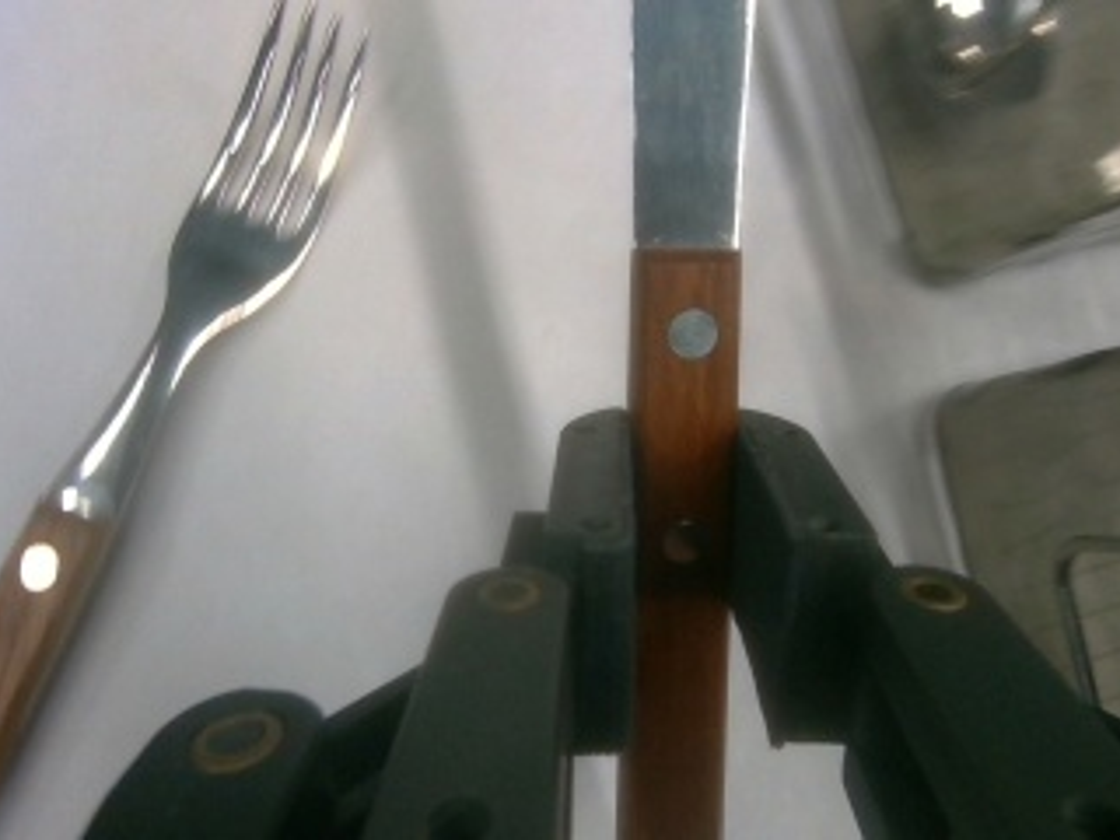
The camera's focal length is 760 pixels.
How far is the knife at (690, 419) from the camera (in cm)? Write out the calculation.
Real size ≈ 1.2 cm
Opposite edges: (631, 418), (736, 420)
Size in the image = √((736 - 631)² + (420 - 418)²) = 105 px
Depth = focal length · real size / size in the image = 760 · 1.2 / 105 = 8.7 cm
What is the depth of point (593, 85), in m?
0.17
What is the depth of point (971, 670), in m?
0.06
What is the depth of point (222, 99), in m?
0.16
